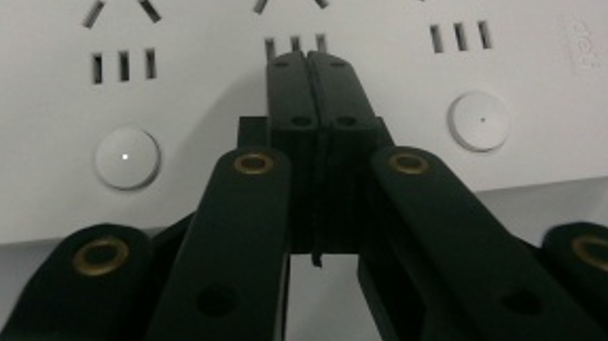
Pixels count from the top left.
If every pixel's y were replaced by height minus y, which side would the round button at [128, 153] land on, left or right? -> Left
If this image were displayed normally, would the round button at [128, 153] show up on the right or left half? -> Left
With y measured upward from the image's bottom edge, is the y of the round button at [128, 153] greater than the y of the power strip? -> No
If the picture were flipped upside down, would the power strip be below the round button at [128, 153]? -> Yes
